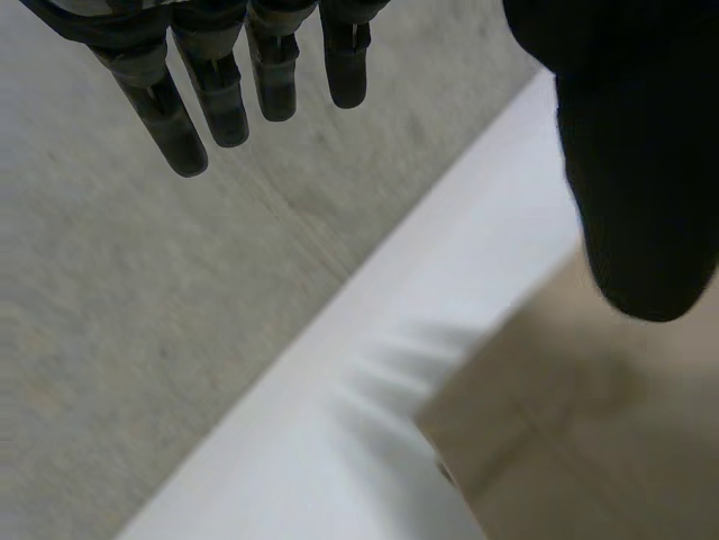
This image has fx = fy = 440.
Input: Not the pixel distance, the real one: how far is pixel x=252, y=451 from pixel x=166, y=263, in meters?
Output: 0.225 m
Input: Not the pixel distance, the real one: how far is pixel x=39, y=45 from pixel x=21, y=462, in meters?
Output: 0.417 m
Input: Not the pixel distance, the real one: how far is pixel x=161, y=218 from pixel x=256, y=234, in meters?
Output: 0.105 m
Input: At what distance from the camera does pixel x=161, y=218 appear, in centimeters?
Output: 48.2 cm
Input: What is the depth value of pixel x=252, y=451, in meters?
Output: 0.390 m
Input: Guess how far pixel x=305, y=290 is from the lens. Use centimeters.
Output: 54.0 cm
